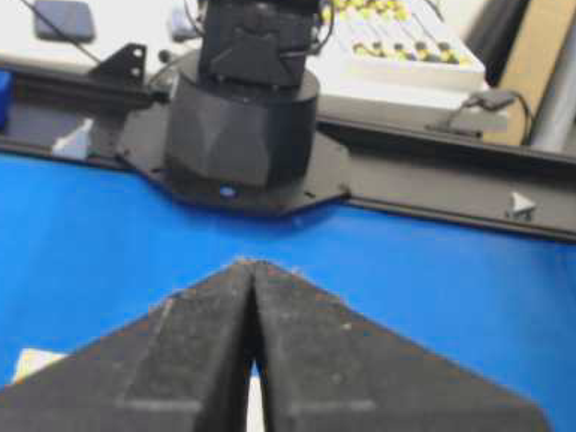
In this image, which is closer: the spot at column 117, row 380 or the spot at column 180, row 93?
spot at column 117, row 380
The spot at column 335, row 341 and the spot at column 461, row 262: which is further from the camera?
spot at column 461, row 262
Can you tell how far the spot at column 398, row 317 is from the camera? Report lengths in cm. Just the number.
72.0
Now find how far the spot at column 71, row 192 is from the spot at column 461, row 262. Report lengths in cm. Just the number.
33.1
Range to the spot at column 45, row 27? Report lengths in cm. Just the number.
114.5
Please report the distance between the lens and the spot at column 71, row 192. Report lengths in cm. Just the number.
81.2
